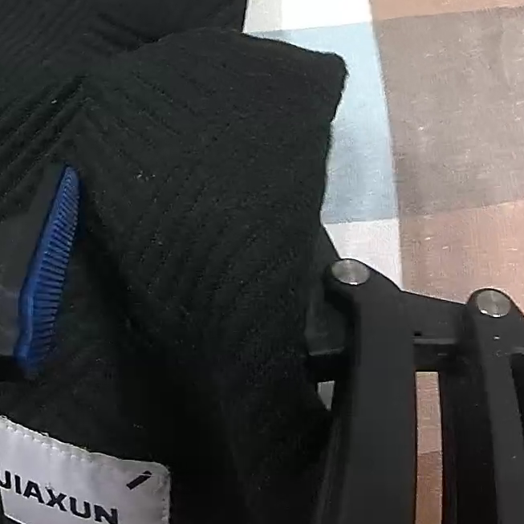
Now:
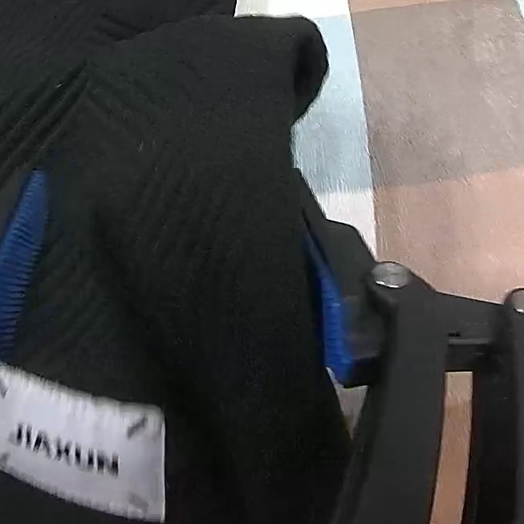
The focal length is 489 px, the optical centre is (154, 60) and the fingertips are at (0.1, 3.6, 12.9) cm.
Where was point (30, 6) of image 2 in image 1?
out of view
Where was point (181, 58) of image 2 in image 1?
[188, 72]
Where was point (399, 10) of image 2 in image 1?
[423, 19]
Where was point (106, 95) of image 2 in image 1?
[105, 111]
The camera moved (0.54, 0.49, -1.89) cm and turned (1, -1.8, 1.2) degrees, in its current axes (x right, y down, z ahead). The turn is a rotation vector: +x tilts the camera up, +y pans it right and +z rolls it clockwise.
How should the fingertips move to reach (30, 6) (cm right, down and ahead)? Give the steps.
Same point in image 1: out of view, so can't triangulate
Depth by eye ~ 21.3 cm
Right of the camera = (x - centre x) * depth / focal length = (30 - 154) * 21.3 / 489 = -5.4 cm
Down from the camera = (y - centre y) * depth / focal length = (6 - 60) * 21.3 / 489 = -2.4 cm
From the fingertips = (right, down, depth) - fingertips = (-5.4, -2.4, 21.3) - (0.1, 3.6, 12.9) = (-5.5, -6.0, 8.4) cm
Would closing now pinch that exact spot? no
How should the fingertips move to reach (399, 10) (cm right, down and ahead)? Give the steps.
Same point in image 1: (423, 19)
Lens distortion: too large to triangulate
Depth by eye ~ 16.2 cm
Right of the camera ~ 8.9 cm
Down from the camera ~ -1.8 cm
From the fingertips = (right, down, depth) - fingertips = (8.9, -1.8, 16.2) - (0.1, 3.6, 12.9) = (8.8, -5.4, 3.3) cm
Would closing now pinch that exact spot? no
